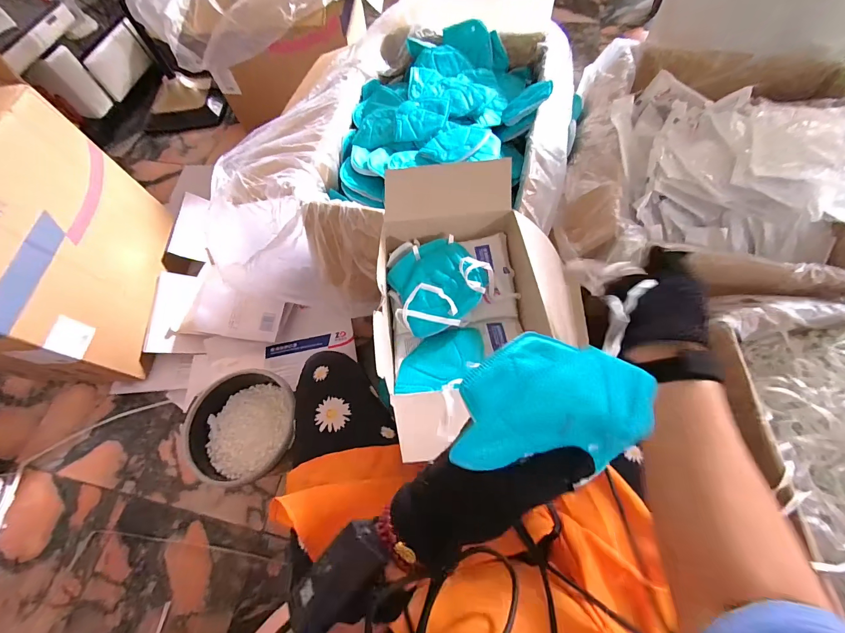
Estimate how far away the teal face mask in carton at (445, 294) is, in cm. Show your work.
Endpoints: (386, 281), (491, 281)
Actual size ≈ 14.9 cm
Apparent size = 491 - 386 = 105 px
Focal length ≈ 360 px
Distance from the camera = focal length × actual size / apparent size = 360 × 14.9 / 105 = 51.1 cm
